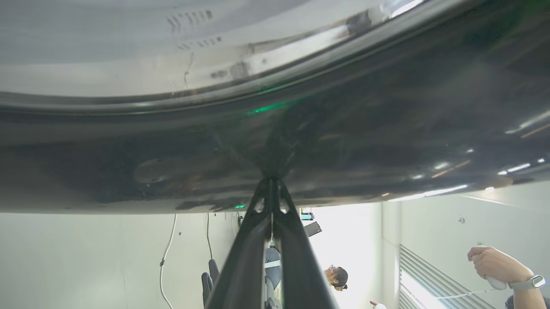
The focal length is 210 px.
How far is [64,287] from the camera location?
0.49 meters

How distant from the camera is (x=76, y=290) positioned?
52.1 cm

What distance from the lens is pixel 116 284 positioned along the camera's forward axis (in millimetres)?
671
